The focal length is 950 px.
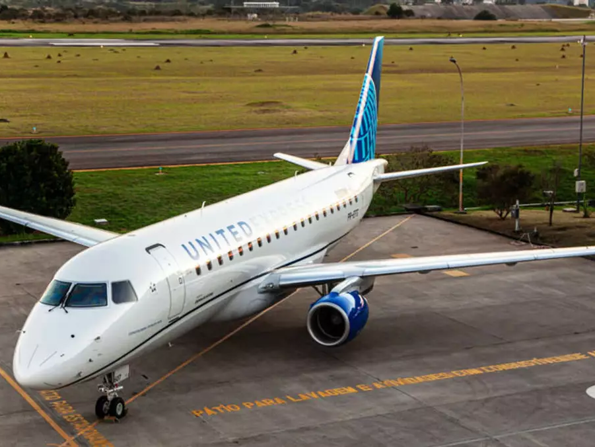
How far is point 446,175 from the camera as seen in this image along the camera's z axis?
66.1 meters

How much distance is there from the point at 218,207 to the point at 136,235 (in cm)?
507

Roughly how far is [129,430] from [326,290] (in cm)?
1241

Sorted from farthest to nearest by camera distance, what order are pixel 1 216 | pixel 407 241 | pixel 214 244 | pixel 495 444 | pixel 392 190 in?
pixel 392 190, pixel 407 241, pixel 1 216, pixel 214 244, pixel 495 444

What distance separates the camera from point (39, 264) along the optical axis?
152ft

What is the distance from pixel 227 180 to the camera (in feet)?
227

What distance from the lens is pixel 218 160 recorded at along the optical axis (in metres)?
76.8

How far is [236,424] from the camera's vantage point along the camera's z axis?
88.2 feet

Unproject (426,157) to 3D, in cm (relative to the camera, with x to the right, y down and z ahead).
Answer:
(900, -457, 6588)

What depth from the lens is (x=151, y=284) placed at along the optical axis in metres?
27.4

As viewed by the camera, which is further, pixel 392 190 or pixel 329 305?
pixel 392 190

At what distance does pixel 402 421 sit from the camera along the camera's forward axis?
2709cm

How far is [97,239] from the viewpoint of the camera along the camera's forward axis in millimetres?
37510

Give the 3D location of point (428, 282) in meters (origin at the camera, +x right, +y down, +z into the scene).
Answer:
(5.93, 2.65, 42.99)

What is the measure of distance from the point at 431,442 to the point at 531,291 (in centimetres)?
1708

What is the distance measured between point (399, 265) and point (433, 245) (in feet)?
55.8

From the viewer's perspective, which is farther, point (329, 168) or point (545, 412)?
point (329, 168)

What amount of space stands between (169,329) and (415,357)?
9005mm

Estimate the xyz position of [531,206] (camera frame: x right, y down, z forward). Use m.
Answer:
(15.89, -1.14, 64.04)

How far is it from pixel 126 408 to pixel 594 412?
13681 mm

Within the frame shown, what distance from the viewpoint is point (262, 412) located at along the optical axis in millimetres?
27764

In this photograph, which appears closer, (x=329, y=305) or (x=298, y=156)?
(x=329, y=305)

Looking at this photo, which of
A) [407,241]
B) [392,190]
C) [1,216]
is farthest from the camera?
[392,190]
